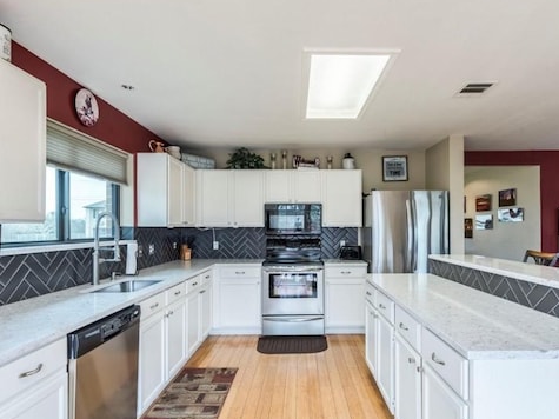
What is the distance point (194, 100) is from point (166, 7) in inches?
50.0

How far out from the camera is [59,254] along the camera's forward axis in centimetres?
246

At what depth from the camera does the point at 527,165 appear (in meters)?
4.95

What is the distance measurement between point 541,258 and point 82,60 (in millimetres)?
4297

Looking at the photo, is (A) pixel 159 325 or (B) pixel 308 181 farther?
(B) pixel 308 181

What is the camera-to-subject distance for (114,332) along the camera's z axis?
196cm

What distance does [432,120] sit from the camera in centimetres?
341

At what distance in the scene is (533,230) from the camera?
5.06 metres

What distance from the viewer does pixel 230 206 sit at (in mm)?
4550

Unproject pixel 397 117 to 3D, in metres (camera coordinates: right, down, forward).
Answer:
(1.18, -0.92, 3.33)

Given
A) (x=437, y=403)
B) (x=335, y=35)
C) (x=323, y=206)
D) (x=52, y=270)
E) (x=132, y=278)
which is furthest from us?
(x=323, y=206)

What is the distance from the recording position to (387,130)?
380 centimetres

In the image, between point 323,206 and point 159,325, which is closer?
point 159,325

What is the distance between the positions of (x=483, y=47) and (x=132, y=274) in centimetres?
319

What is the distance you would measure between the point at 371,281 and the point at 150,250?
2.45 meters

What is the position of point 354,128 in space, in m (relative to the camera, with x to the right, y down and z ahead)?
(0.85, -0.90, 3.78)

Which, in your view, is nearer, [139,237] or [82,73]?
[82,73]

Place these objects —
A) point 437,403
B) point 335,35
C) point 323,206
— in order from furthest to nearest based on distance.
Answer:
point 323,206 → point 335,35 → point 437,403

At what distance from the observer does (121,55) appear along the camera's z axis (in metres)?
2.23

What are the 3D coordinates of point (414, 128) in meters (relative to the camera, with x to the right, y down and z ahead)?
(1.52, -0.90, 3.73)

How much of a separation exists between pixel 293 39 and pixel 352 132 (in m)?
2.11

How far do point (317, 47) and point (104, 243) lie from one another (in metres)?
2.39

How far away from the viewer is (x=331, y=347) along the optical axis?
3692 mm
